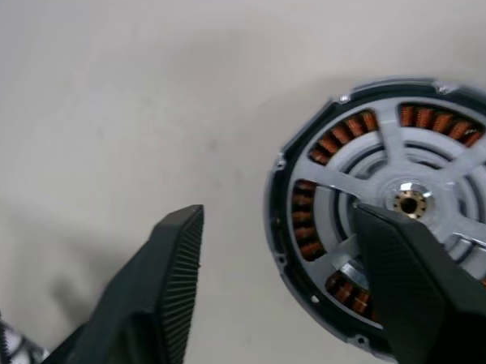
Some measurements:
- the motor housing seen at (397, 176) camera depth: 10.1 cm
- the spot at pixel (451, 177) depth: 9.7 cm
- the spot at pixel (33, 353) depth from viewpoint: 18.3 cm
- the spot at pixel (395, 237) camera range: 7.5 cm
- the spot at pixel (310, 247) observed depth: 10.7 cm
- the spot at pixel (184, 247) depth estimate: 7.5 cm
- range the spot at pixel (395, 237) to the motor housing seen at (397, 176): 3.3 cm
